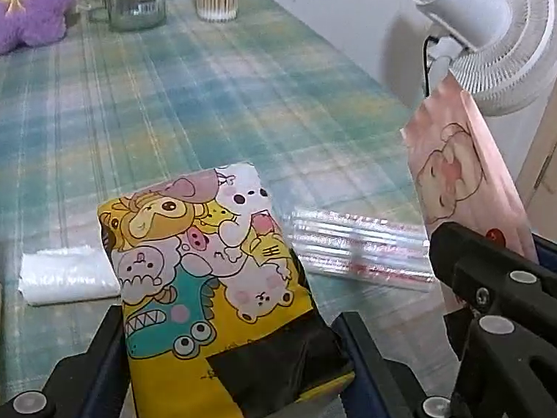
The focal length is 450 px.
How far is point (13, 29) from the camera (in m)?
0.48
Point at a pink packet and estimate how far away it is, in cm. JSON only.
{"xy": [464, 181], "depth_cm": 12.9}
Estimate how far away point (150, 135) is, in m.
0.35
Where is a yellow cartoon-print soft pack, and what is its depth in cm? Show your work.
Position in the image: (210, 278)
Edges: (124, 321), (305, 285)
Size in the image = √((305 - 124)² + (321 - 285)²) = 185 px
Real size ≈ 4.5 cm
Distance = focal length × real size / size in the image = 450 × 4.5 / 185 = 10.9 cm
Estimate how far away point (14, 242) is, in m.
0.27
